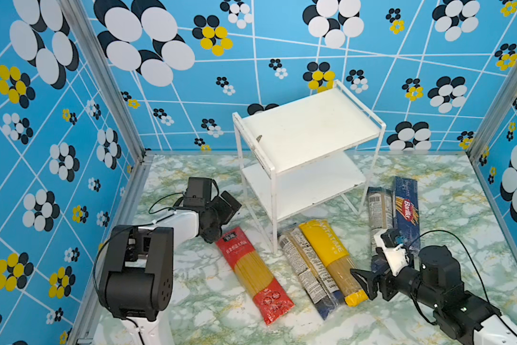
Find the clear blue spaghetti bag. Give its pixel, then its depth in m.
(299, 253), 0.942 m
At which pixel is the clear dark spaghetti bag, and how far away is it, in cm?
(380, 201), 105.5 cm
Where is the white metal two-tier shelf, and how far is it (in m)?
(298, 154), 0.766 m
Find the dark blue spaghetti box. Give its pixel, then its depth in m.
(402, 187), 1.083 m
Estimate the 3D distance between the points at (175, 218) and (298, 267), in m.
0.389
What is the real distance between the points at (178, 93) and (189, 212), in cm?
52.0
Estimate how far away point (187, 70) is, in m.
1.032
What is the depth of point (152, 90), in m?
1.075
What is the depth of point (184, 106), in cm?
112.3
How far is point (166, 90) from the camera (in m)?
1.077
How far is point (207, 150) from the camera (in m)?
1.276
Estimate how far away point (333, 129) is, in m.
0.812
